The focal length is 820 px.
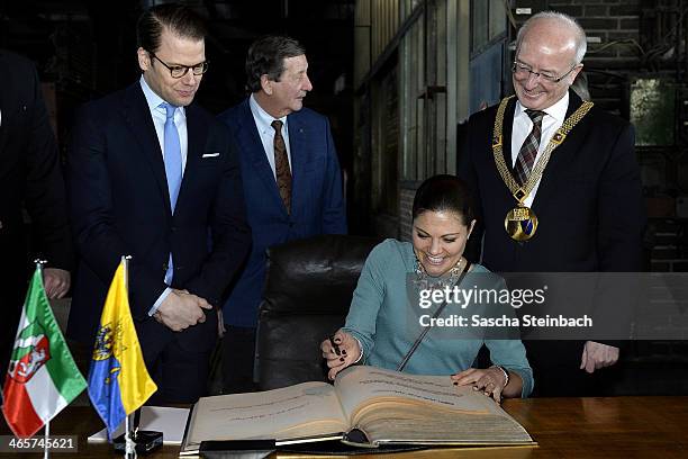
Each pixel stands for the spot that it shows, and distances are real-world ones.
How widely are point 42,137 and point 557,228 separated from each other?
1.39 metres

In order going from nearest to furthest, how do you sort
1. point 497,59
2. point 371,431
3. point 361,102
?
point 371,431 < point 497,59 < point 361,102

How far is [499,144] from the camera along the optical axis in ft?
7.66

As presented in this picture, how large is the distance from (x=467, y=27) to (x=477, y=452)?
3.87m

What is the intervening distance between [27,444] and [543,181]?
4.86 feet

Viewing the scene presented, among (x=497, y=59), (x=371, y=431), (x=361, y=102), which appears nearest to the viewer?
(x=371, y=431)

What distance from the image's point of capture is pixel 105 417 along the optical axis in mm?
1208

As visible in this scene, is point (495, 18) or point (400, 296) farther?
point (495, 18)

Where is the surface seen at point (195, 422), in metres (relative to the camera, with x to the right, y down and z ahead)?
(-0.26, 0.34, 1.42)

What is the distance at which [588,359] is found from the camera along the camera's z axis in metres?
2.23

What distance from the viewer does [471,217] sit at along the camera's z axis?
2.07 m

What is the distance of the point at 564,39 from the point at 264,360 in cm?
116

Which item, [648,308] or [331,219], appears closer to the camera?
[331,219]

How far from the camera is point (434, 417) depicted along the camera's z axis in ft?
4.58

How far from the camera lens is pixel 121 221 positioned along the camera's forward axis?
2119mm

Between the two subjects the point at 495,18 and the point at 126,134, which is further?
the point at 495,18

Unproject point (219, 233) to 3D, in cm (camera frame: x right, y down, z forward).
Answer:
(-35, 1, 230)

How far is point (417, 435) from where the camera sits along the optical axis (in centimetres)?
133

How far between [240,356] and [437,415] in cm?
153

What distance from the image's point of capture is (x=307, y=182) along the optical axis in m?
2.89

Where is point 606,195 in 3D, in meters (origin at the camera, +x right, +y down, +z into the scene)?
(0.71, -0.09, 2.23)

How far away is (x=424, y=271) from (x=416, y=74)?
5183 mm

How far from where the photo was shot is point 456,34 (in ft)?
17.1
